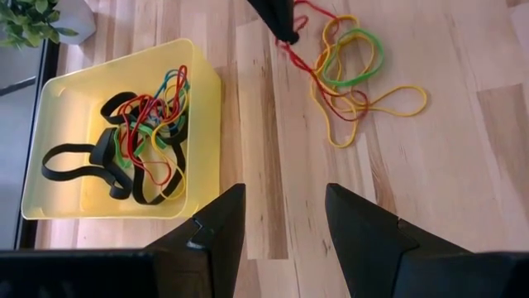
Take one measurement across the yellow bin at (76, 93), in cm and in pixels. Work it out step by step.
Physical span ≈ 19.8 cm
Edge pixels: (120, 58), (121, 217)
Span in the image = √((121 − 120)² + (217 − 58)²) = 159 px
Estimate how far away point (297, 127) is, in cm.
27.9
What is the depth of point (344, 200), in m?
0.087
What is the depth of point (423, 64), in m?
0.245
